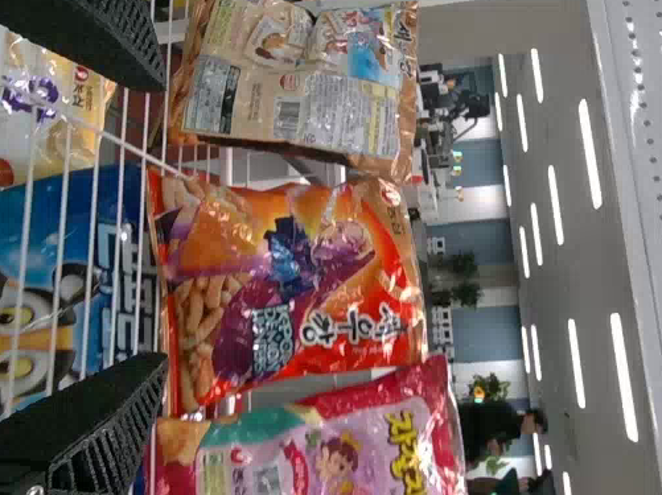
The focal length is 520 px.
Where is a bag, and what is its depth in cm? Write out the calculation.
Pixel: (358, 461)
Opposite edges: (153, 494), (461, 446)
Span in the image = √((461 − 153)² + (494 − 446)²) = 312 px
True span ≈ 22.9 cm
Distance from the camera = focal length × true span ÷ span in the image = 520 × 22.9 ÷ 312 = 38.2 cm
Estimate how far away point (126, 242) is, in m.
0.412
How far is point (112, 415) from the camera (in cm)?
12.1
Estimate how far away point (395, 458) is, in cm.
38.6
